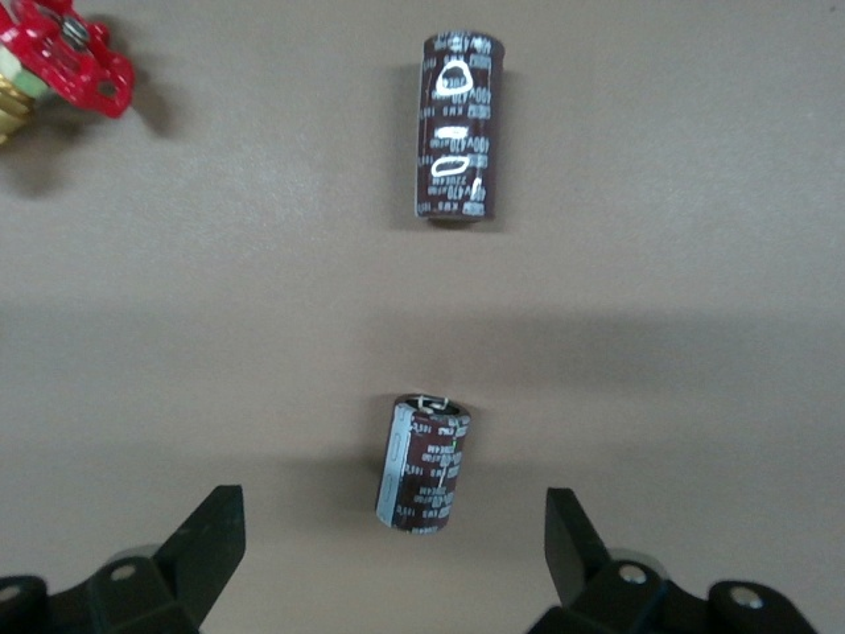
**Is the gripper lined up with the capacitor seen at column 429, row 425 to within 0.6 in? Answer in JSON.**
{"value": false}

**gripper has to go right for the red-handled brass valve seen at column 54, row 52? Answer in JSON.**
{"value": false}

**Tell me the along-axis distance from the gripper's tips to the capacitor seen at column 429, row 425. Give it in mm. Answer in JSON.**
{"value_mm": 24}

